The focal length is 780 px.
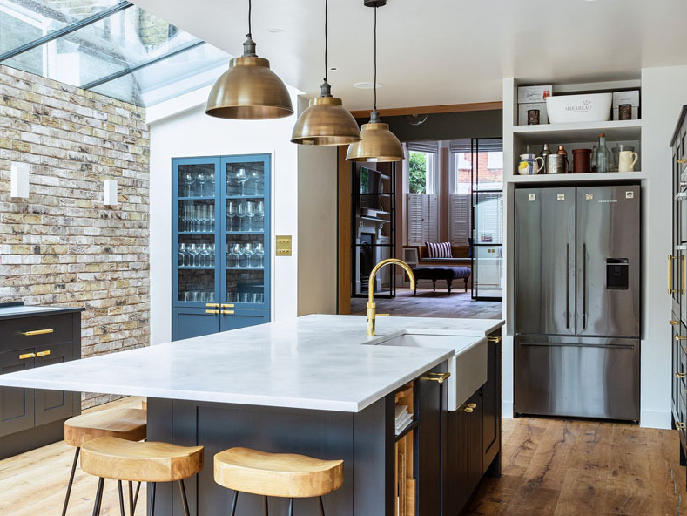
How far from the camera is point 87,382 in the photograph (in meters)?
2.20

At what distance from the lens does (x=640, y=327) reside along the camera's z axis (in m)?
6.07

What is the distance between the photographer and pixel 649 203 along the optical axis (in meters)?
6.03

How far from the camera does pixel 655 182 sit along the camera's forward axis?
19.8 feet

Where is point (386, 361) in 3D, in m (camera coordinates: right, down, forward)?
(0.15, 0.36, 2.76)

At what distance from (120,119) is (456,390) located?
4.35 m

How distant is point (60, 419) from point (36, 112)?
2172mm

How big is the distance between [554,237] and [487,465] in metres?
2.51

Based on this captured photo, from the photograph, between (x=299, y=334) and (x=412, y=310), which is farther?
(x=412, y=310)

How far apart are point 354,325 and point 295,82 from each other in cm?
279

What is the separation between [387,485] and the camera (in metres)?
2.37

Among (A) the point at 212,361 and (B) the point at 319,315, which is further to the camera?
(B) the point at 319,315

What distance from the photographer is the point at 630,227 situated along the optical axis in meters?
6.04

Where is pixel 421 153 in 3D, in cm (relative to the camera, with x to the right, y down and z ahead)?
(160, -214, 1623)

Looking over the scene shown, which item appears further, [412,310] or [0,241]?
[412,310]

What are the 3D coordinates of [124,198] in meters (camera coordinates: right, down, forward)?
(-1.86, -0.51, 6.46)

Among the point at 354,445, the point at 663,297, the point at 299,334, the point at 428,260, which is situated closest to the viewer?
the point at 354,445

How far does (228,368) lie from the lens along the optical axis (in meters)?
2.56

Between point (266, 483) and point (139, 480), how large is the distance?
1.33 ft

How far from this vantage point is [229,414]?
250cm

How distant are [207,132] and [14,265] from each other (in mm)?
2195

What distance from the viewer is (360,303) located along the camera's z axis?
999 cm

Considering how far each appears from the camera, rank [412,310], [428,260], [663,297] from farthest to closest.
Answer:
[428,260]
[412,310]
[663,297]
